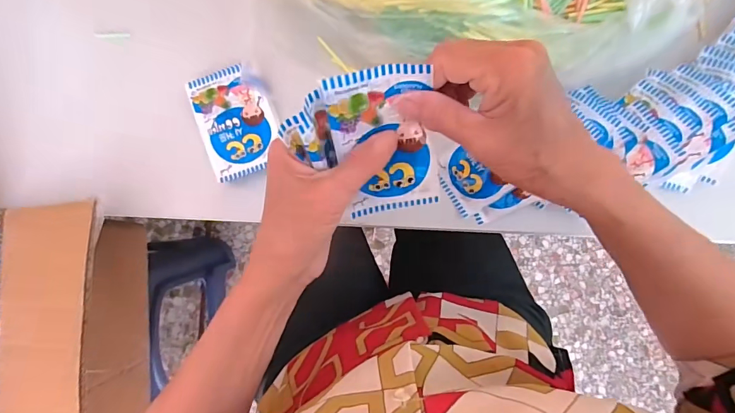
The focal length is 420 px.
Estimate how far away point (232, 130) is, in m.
0.392
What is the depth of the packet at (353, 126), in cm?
26.9
